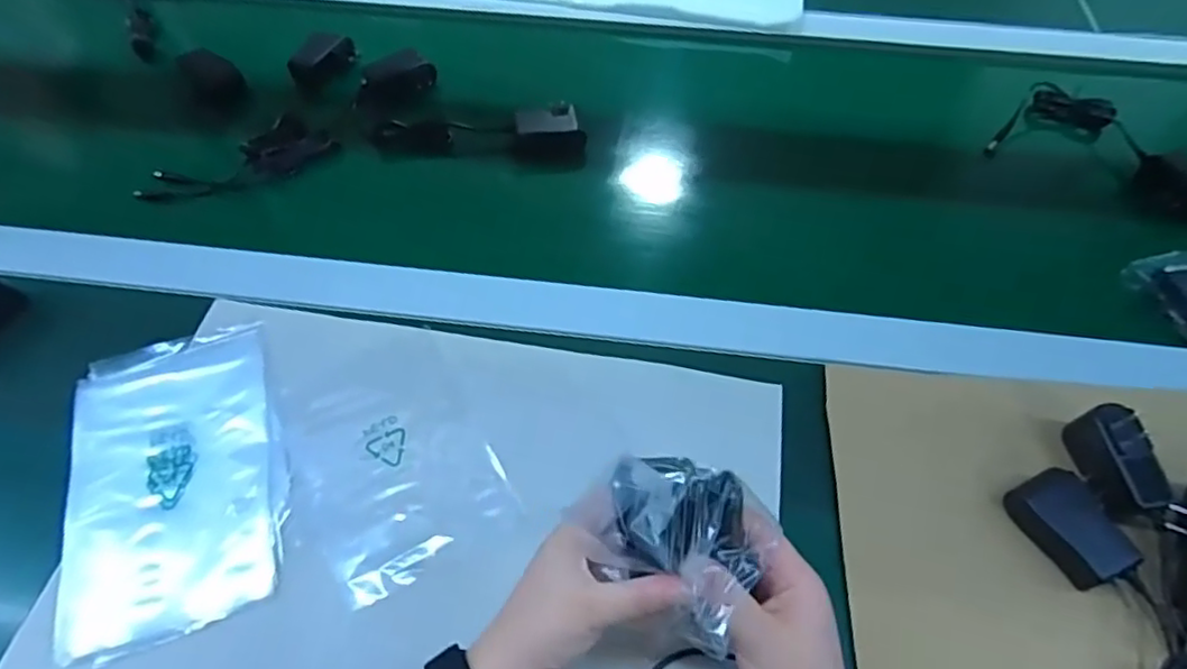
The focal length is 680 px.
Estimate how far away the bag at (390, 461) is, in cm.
50.6
